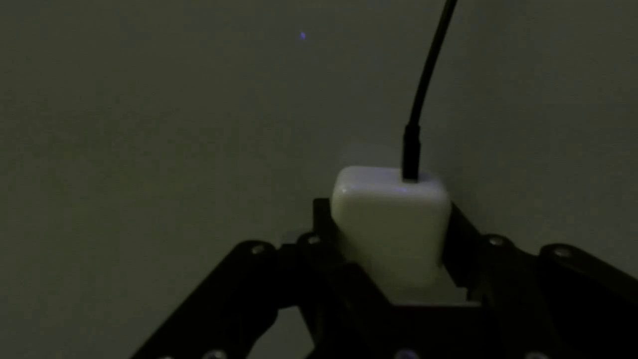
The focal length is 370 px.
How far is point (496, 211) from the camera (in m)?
0.177
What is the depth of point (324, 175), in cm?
17.7
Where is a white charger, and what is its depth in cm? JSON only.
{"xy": [393, 211], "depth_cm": 14.5}
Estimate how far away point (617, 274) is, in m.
0.107
